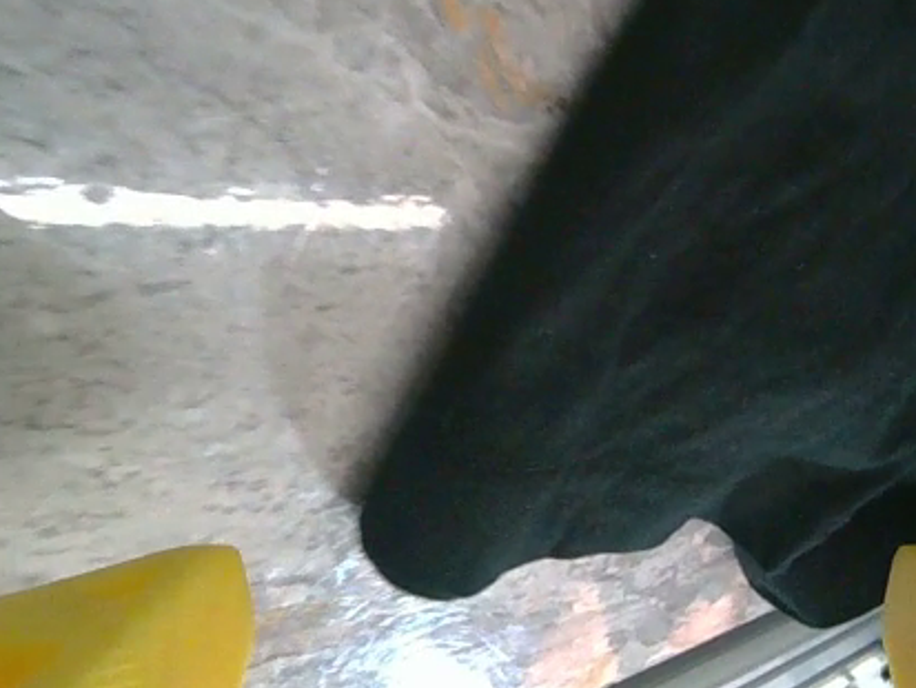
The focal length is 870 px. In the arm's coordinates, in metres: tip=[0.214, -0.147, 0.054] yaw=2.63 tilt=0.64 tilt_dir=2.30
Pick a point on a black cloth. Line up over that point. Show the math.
Black cloth: pixel (846, 227)
Where the gripper would land: (378, 359)
Gap right in the image ≈ 0.088 m
Gap up in the image ≈ -0.008 m (measured in the arm's xy plane; from this camera angle, the point appears above the landing spot)
Image right, in the arm's axes = (cos(yaw), sin(yaw)) = (cos(2.63), sin(2.63)) = (-0.872, 0.490)
Image up, in the arm's axes = (-sin(yaw), cos(yaw)) = (-0.490, -0.872)
Move = gap right × image right + gap up × image up = 0.088 × (-0.872, 0.490) + (-0.008) × (-0.490, -0.872) = (-0.073, 0.050) m
New position = tip + move = (0.214, -0.147) + (-0.073, 0.050) = (0.141, -0.097) m
Distance to move = √((-0.073)² + 0.050²) = 0.088 m
Lined up to begin with (within 0.02 m)? 0.088 ≥ 0.02, so no
